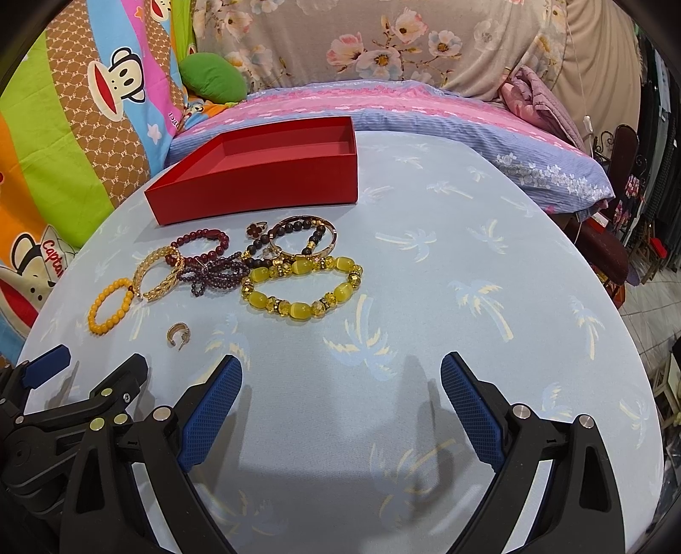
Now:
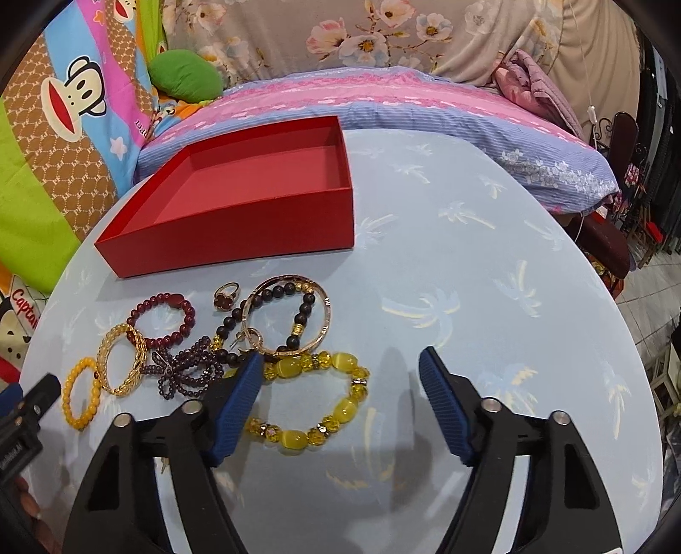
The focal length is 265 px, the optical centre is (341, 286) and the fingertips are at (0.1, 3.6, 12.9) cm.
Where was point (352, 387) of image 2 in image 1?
[349, 277]
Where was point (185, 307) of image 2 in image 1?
[221, 236]
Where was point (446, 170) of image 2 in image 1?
[439, 161]
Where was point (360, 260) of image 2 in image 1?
[361, 210]
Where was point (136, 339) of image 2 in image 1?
[175, 258]
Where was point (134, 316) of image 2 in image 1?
[174, 245]
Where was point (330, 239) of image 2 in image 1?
[339, 195]
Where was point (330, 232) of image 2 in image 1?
[338, 188]
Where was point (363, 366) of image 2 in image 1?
[358, 265]
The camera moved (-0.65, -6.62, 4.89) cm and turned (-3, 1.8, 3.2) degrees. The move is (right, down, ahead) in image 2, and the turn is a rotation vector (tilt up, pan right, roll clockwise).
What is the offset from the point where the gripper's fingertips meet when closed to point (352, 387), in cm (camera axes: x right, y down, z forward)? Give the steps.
In image 1: (349, 277)
Lens distortion: small
Corrected for the turn = (349, 277) rotated by (3, -1.8, -3.2) degrees = (340, 263)
Parallax in y = 263 - 387 = -124 px
Pixels from centre = 263 - 286 = -23 px
Depth = (focal length * move down - pixels from centre * move ahead) / parallax = (265 * (-6.62) - (-23) * 4.89) / (-124) = (-1754.3 - (-112.47)) / (-124) = -1641.83 / (-124) = 13.2 cm
Right of the camera ≈ 0.5 cm
Down from the camera ≈ 5.3 cm
Offset = (right, down, depth) - fingertips = (0.5, 5.3, 13.2) - (0.1, 3.6, 12.9) = (0.4, 1.7, 0.3) cm
Is that point where the fingertips would close? maybe
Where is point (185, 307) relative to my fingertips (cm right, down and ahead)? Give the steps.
In image 1: (221, 236)
Lens distortion: too large to triangulate
Estimated depth ≈ 16.7 cm
Right of the camera ≈ -11.3 cm
Down from the camera ≈ 1.5 cm
Offset = (right, down, depth) - fingertips = (-11.3, 1.5, 16.7) - (0.1, 3.6, 12.9) = (-11.4, -2.1, 3.8) cm
Is that point where the fingertips would close? no
